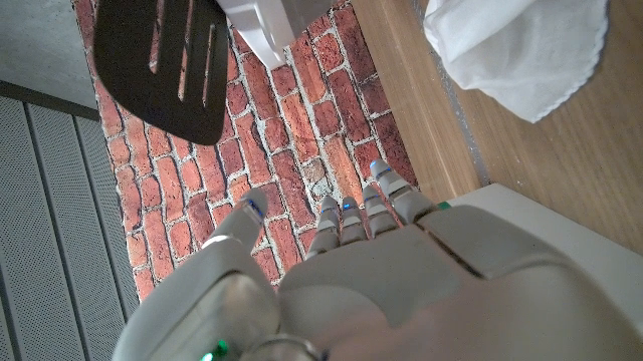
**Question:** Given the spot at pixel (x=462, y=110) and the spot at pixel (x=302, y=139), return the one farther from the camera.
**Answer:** The spot at pixel (x=302, y=139) is farther.

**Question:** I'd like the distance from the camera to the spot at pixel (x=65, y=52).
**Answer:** Its depth is about 1.084 metres.

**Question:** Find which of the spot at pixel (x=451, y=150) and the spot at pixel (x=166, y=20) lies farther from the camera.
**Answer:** Looks like the spot at pixel (x=451, y=150).

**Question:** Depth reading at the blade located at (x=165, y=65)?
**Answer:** I'd say 0.124 metres.

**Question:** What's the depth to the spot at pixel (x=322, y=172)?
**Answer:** It's 0.589 metres away.

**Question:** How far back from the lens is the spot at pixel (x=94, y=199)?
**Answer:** That's 1.341 metres.

